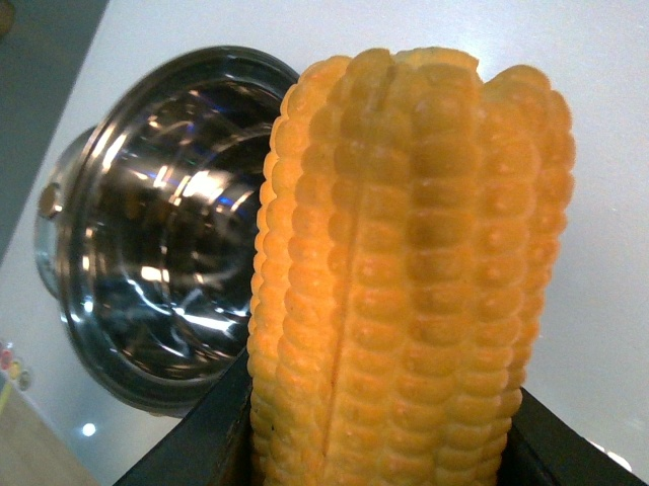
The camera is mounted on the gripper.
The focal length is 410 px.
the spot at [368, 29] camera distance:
395 millimetres.
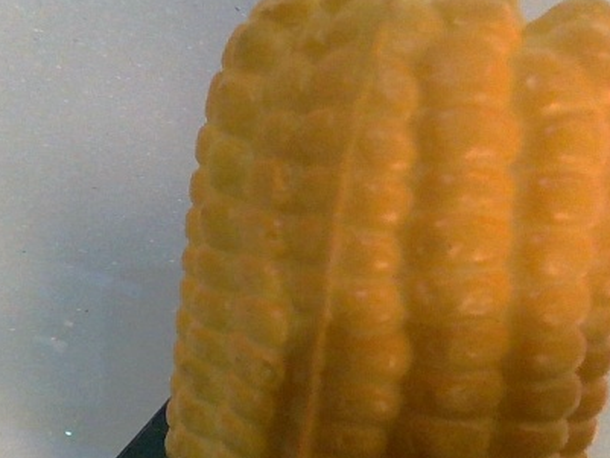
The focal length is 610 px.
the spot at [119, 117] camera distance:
111 millimetres.
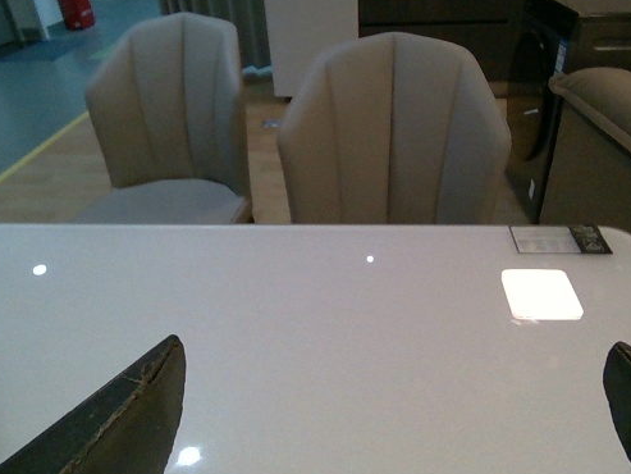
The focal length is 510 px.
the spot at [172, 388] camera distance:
94 millimetres.
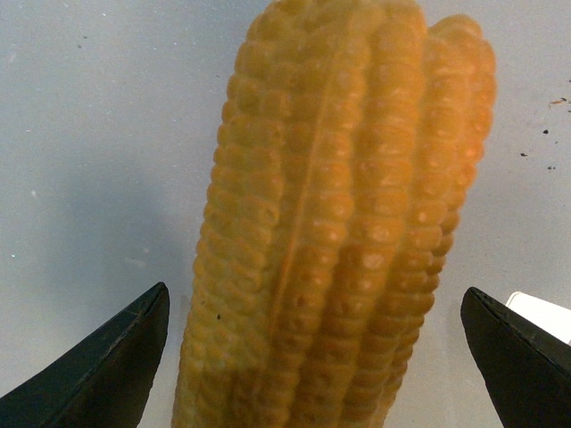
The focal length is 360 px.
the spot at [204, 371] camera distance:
76 millimetres.
